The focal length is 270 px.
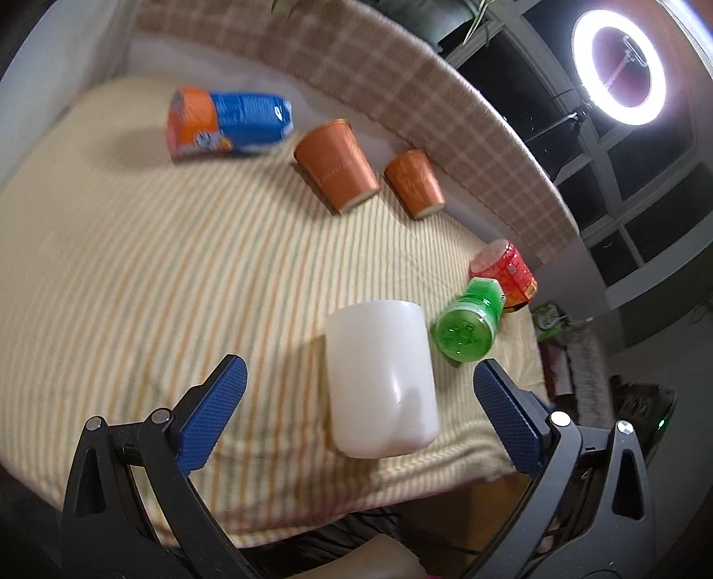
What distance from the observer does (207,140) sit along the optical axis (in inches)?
7.44

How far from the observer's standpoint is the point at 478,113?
12.02 inches

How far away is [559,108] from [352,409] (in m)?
1.491

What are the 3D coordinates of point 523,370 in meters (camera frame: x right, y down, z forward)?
(0.283, 0.151, 0.388)

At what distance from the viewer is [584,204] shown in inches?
50.37

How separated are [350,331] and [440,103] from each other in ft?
1.067

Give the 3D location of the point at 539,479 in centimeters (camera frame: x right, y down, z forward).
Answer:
(4.5, 4.9, 4.3)

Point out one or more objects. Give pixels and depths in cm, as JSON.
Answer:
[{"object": "white cup", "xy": [380, 378], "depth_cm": 14.9}]

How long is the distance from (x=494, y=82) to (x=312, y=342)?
124.9cm

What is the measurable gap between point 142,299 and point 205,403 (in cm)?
11.7

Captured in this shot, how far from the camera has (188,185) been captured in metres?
0.197

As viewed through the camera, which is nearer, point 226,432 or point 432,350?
point 226,432

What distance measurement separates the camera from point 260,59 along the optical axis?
24.7 cm

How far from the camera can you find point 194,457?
0.060 meters

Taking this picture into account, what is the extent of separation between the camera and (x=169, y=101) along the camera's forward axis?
216 mm

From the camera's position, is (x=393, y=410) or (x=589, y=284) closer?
(x=393, y=410)

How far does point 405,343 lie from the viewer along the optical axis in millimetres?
161

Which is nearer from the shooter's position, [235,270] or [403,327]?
[403,327]
